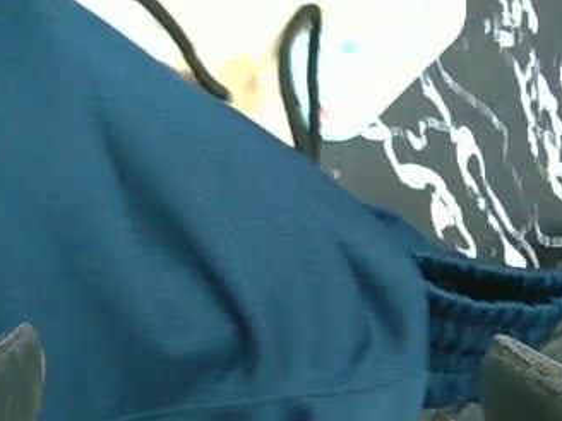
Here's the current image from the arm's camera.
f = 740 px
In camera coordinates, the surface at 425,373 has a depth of 24.6 centimeters.
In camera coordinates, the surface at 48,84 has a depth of 22.7 centimeters.
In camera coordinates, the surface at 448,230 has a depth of 43.6 centimeters.
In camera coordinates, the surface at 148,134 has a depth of 23.0 centimeters.
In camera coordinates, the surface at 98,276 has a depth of 21.7 centimeters.
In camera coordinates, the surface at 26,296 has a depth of 21.4 centimeters.
